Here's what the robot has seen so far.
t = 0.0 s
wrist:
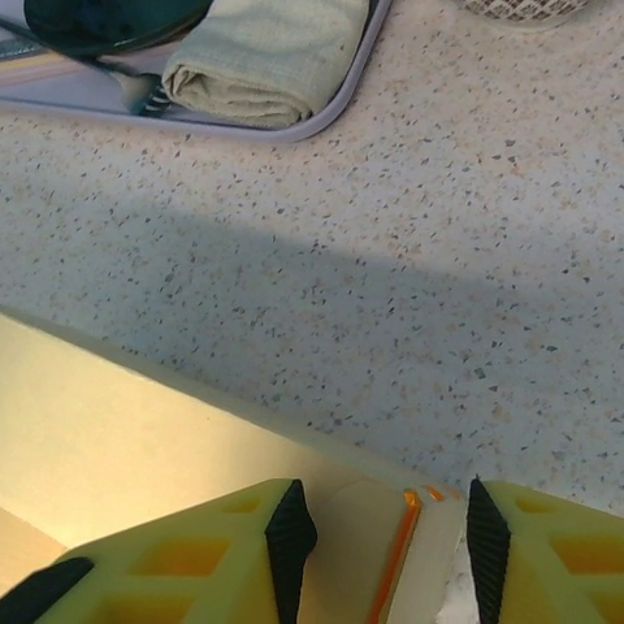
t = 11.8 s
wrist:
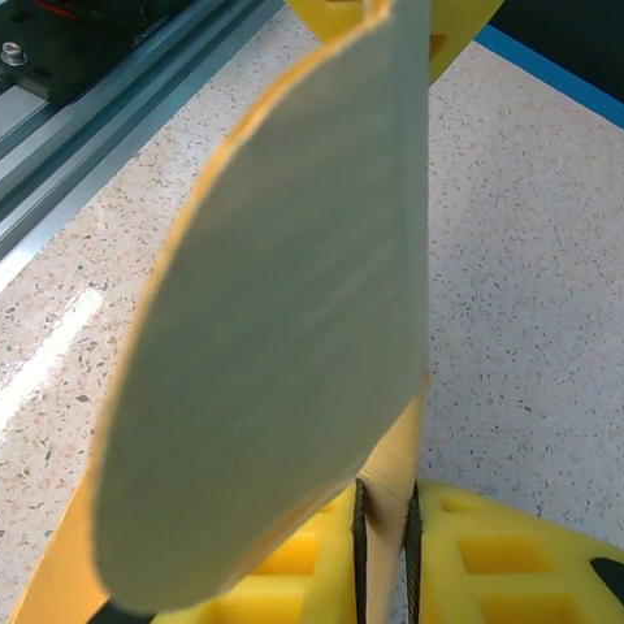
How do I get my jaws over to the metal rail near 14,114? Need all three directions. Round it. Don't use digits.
twenty-two centimetres to the left, five centimetres up and twenty-five centimetres forward
